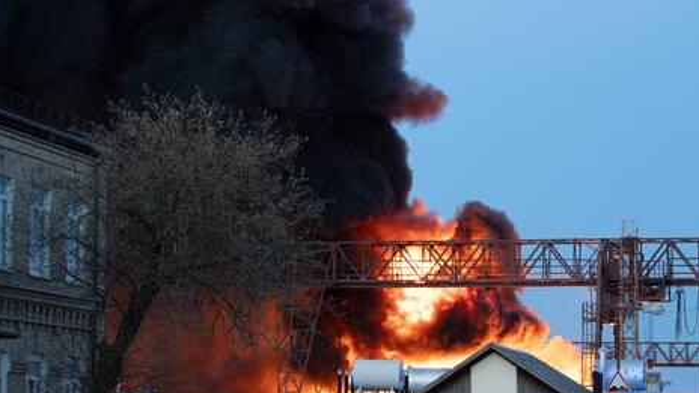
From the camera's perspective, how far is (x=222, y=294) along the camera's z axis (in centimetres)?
3931

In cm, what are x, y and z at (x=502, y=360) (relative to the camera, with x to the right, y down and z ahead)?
(308, 331, 3516)

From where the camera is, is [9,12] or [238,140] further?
[9,12]

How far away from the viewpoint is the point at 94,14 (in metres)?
75.0

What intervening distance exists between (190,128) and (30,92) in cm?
3361

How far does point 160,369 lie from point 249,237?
16.6 ft

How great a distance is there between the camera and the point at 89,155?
4402 centimetres

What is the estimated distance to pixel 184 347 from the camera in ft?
169

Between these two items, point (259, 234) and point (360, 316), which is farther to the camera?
point (360, 316)

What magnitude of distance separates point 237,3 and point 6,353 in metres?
34.6

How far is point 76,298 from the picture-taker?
43.9 m

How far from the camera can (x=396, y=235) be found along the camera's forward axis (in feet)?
261

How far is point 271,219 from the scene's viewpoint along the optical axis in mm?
39076

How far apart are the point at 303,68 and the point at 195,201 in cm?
3414

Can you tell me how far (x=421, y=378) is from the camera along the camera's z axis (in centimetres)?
5961

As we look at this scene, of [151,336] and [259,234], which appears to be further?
[151,336]

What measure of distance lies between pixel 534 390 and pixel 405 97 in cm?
4362

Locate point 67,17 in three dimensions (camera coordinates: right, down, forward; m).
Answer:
(-12.13, -7.70, 73.57)

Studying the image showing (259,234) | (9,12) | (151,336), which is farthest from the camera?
(9,12)

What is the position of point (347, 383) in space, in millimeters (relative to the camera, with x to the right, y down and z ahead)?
(-86, 6667, 61866)

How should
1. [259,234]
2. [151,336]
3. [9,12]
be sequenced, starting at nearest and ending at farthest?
[259,234], [151,336], [9,12]

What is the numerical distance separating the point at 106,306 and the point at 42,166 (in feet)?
14.6

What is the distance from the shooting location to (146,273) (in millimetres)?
39643
